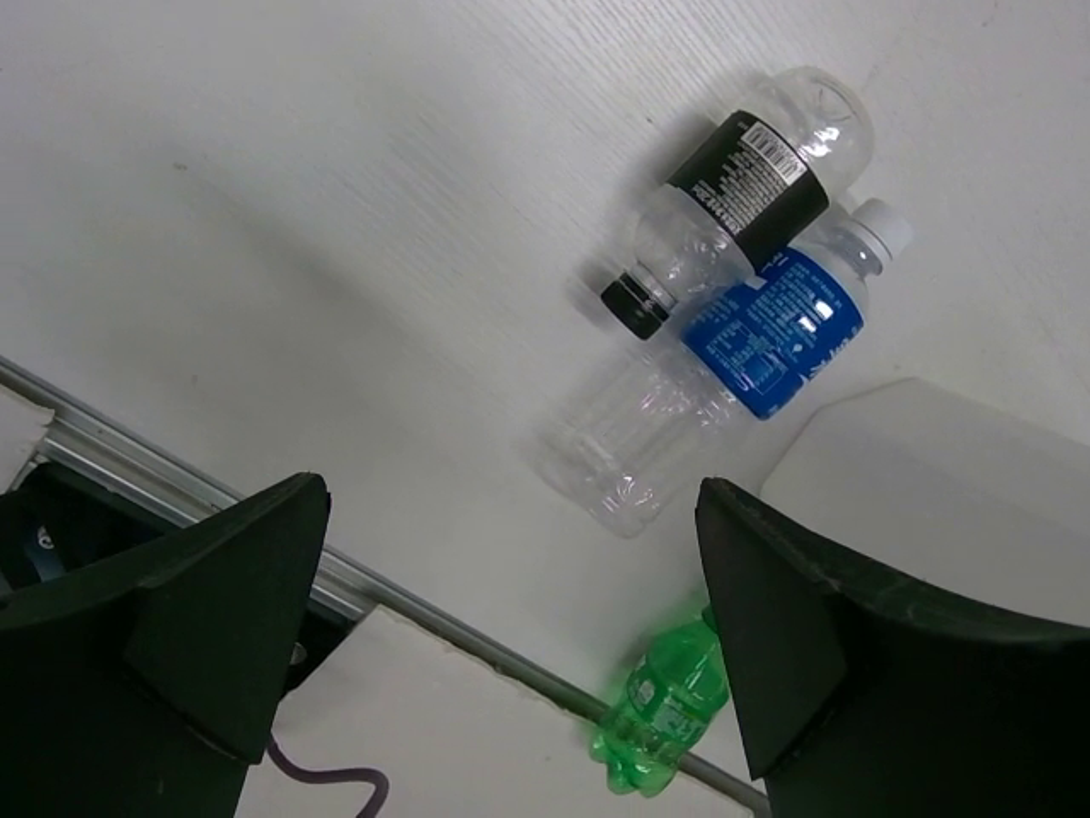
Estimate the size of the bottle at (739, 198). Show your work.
Physical span ~ 13.7 cm
Edges: (619, 319), (849, 89)
Span in pixels = sqrt((849 - 619)**2 + (319 - 89)**2) = 325 px
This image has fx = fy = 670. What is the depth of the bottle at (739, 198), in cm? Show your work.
Distance = focal length * physical span / span in pixels = 670 * 13.7 / 325 = 28.2 cm
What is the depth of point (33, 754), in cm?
6.7
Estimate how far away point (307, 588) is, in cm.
14.1
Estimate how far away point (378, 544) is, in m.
0.408
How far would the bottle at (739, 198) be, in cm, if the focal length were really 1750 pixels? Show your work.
Distance = focal length * physical span / span in pixels = 1750 * 13.7 / 325 = 73.8 cm
